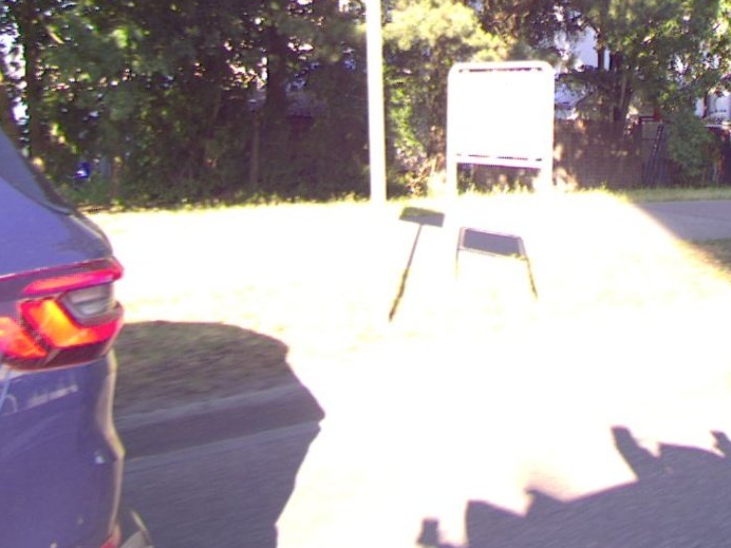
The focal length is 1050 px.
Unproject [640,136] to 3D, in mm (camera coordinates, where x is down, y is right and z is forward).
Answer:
(-3538, 7417, 27623)

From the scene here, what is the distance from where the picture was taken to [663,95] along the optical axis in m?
24.1

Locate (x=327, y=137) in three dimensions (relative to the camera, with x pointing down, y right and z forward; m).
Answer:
(-2.74, -0.76, 21.90)

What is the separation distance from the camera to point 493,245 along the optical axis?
1074cm

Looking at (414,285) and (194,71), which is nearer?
(414,285)

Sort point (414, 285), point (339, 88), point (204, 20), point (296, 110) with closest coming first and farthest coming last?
1. point (414, 285)
2. point (204, 20)
3. point (339, 88)
4. point (296, 110)

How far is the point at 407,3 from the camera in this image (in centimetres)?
1864

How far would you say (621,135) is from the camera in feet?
89.0

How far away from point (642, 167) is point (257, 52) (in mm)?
17255

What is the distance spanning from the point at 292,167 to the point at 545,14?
33.8 feet

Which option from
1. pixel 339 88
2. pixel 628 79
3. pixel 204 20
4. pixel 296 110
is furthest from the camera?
pixel 628 79

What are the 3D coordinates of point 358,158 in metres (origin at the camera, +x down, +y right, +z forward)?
(-2.38, -0.13, 22.46)

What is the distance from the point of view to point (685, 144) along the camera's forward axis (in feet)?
75.8

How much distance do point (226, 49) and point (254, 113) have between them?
79.7 inches

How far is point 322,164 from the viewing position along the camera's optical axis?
21.7 metres

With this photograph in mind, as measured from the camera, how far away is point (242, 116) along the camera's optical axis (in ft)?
67.4

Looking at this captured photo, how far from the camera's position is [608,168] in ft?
88.6

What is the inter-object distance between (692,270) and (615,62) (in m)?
19.5

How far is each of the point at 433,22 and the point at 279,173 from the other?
504cm

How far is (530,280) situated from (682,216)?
19.2 ft

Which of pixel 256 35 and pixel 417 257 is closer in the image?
pixel 417 257

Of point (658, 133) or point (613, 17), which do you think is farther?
point (658, 133)

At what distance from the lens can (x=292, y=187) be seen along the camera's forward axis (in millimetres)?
21420
